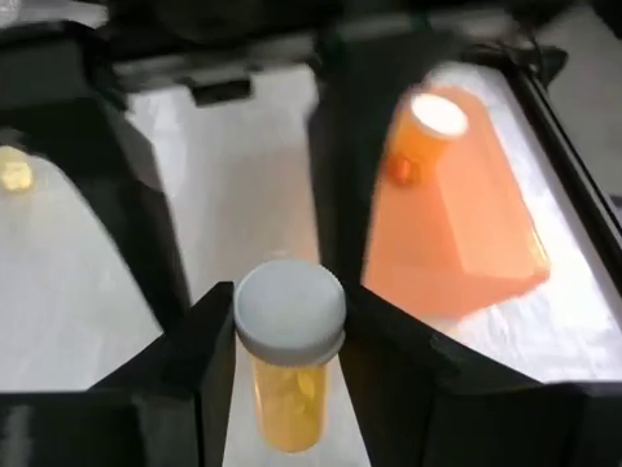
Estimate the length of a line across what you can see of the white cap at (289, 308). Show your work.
Actual size ≈ 2.4 cm
Edges: (289, 260), (289, 366)
Size in the image = 366 - 260 = 106 px
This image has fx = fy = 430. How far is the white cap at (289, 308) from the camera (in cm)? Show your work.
Distance = focal length × actual size / size in the image = 430 × 2.4 / 106 = 9.7 cm
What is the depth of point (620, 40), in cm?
236.2
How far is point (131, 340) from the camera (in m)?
0.255
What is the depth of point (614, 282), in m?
0.337
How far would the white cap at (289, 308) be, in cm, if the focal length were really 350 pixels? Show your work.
Distance = focal length × actual size / size in the image = 350 × 2.4 / 106 = 7.9 cm
